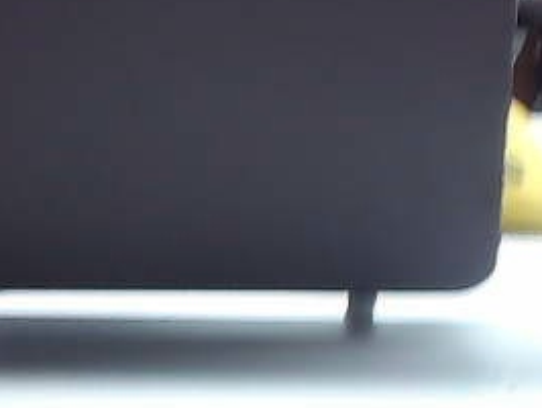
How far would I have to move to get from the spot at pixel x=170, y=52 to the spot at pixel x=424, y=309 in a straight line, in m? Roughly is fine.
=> Close to 0.30 m.
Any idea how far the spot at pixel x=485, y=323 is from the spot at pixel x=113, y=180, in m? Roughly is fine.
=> Looks like 0.31 m.
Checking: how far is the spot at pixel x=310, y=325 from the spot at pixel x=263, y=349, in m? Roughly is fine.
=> Estimated: 0.06 m.
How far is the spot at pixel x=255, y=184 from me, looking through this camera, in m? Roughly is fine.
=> 0.66 m, roughly.
